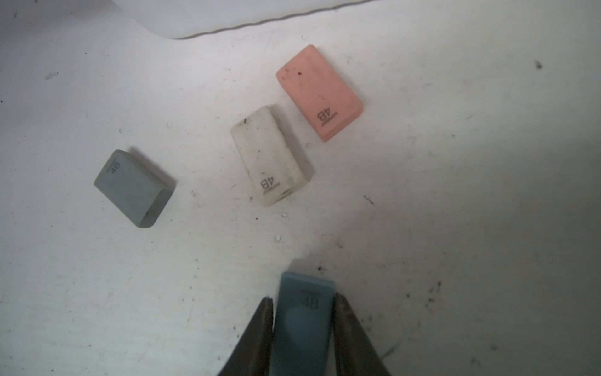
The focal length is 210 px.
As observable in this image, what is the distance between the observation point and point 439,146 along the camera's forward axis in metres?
0.100

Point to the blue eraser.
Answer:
(302, 329)

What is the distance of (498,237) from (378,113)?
73mm

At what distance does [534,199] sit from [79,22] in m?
0.315

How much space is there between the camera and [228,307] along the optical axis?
0.358ft

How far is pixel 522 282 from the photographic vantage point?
8.6cm

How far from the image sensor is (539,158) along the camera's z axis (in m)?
0.092

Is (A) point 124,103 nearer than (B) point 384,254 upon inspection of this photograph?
No

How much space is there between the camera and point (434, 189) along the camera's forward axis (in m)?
0.098

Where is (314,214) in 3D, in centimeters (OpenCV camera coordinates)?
(0.7, 1.2, 10.8)

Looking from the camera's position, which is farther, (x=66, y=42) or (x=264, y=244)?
(x=66, y=42)

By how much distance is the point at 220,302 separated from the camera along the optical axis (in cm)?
11.0

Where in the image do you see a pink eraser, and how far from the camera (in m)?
(320,92), 0.107 m

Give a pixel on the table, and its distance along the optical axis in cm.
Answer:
(456, 163), 9.8 cm

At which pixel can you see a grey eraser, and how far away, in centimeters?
[135, 189], 12.0 centimeters

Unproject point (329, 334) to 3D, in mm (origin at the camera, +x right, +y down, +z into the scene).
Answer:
(12, 57, 89)

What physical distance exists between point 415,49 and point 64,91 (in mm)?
243

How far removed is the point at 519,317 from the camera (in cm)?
8.5

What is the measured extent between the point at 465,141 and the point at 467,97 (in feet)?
0.069

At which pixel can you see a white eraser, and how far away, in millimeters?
[269,156], 107 millimeters

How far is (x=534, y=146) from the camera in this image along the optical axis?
0.304ft

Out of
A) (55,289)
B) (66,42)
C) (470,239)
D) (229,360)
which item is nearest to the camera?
(229,360)
